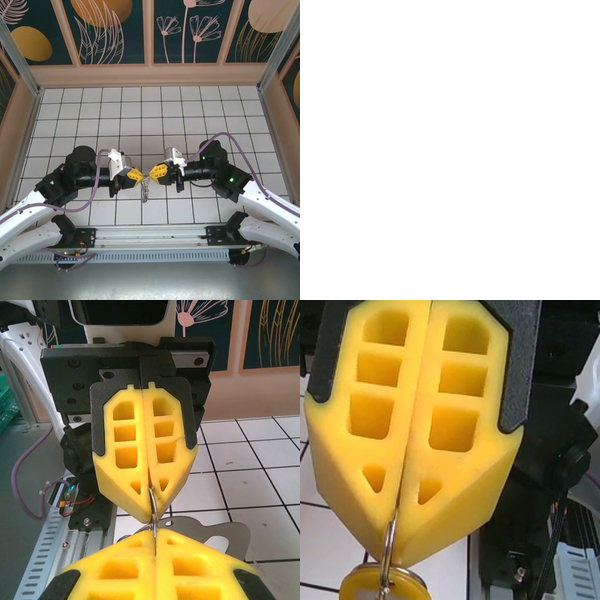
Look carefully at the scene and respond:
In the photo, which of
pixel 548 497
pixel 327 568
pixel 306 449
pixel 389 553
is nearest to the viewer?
pixel 389 553

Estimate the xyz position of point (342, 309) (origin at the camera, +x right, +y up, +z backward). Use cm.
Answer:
(-2.6, 3.5, -11.3)

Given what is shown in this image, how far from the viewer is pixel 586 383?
0.40 m

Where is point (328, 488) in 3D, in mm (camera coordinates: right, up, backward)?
(-30, -9, -109)

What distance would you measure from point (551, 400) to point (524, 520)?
311mm

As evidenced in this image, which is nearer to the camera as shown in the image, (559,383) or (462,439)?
(462,439)

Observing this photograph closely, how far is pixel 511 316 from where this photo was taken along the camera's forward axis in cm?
11.4

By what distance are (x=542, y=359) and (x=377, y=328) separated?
66mm

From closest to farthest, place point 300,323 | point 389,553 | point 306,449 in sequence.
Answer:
1. point 389,553
2. point 300,323
3. point 306,449

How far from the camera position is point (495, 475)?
107 mm

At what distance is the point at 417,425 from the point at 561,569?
0.40 meters

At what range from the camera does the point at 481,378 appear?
0.361 feet

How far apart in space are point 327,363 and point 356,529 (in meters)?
0.04

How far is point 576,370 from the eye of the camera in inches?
6.41

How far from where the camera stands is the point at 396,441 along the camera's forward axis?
0.10 m

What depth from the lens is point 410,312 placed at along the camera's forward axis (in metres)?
0.11

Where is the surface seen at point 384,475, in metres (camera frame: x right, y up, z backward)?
(-0.015, -0.006, -0.100)

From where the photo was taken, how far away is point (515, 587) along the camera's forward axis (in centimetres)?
43.5

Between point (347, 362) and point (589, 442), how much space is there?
34.5 cm

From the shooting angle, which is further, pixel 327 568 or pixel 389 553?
pixel 327 568

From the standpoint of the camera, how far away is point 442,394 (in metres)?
0.11

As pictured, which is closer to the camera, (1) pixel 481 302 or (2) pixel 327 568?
(1) pixel 481 302
